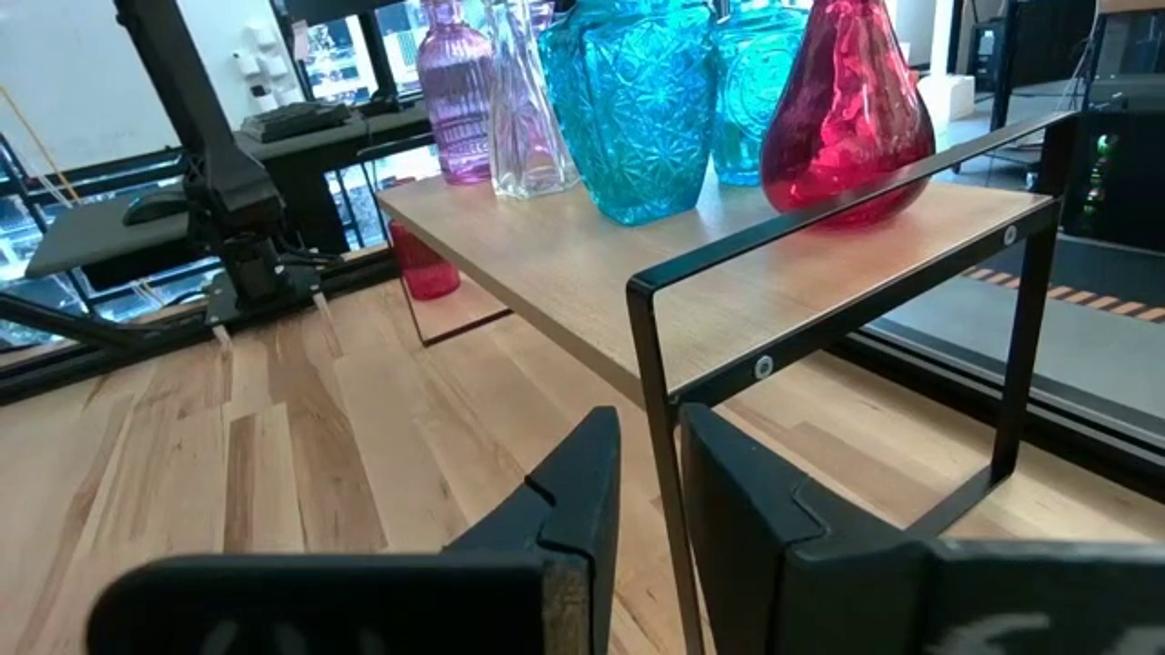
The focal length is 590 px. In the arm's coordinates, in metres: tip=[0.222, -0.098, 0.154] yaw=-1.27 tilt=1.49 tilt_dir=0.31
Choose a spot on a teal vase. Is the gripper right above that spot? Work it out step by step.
Teal vase: pixel (628, 62)
Where the gripper would land: below the picture
Gap right in the picture ≈ 0.015 m
Gap up in the picture ≈ 0.186 m
Picture right, in the arm's axes = (cos(yaw), sin(yaw)) = (cos(-1.27), sin(-1.27)) = (0.296, -0.955)
Picture up, in the arm's axes = (-sin(yaw), cos(yaw)) = (0.955, 0.296)
Move = gap right × picture right + gap up × picture up = 0.015 × (0.296, -0.955) + 0.186 × (0.955, 0.296) = (0.182, 0.041) m
Target = tip + move = (0.222, -0.098) + (0.182, 0.041) = (0.404, -0.057) m
Length of the move = √(0.182² + 0.041²) = 0.187 m
Lined up (within 0.02 m)? 0.187 ≥ 0.02, so no
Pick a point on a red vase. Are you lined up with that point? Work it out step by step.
Red vase: pixel (850, 130)
Where the gripper would land: below the picture
Gap right in the picture ≈ 0.094 m
Gap up in the picture ≈ 0.147 m
Picture right, in the arm's axes = (cos(yaw), sin(yaw)) = (cos(-1.27), sin(-1.27)) = (0.296, -0.955)
Picture up, in the arm's axes = (-sin(yaw), cos(yaw)) = (0.955, 0.296)
Move = gap right × picture right + gap up × picture up = 0.094 × (0.296, -0.955) + 0.147 × (0.955, 0.296) = (0.168, -0.046) m
Target = tip + move = (0.222, -0.098) + (0.168, -0.046) = (0.390, -0.144) m
Length of the move = √(0.168² + (-0.046)²) = 0.174 m
Lined up (within 0.02 m)? 0.174 ≥ 0.02, so no
